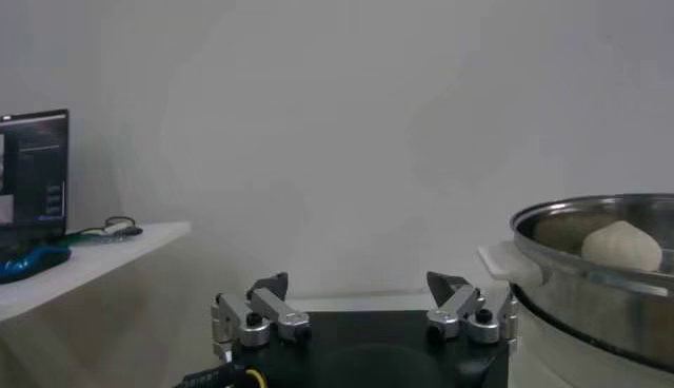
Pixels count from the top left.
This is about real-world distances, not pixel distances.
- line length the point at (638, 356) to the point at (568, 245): 0.22 metres
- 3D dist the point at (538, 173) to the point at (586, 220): 0.23 metres
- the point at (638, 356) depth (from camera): 0.25 metres
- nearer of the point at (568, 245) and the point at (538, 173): The point at (568, 245)
